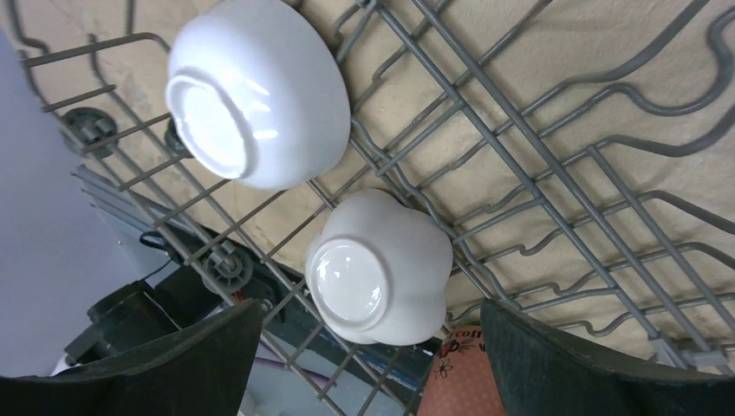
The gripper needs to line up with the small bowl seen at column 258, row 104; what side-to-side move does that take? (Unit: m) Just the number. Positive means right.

-0.050

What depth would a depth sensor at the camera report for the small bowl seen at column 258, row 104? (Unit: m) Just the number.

0.174

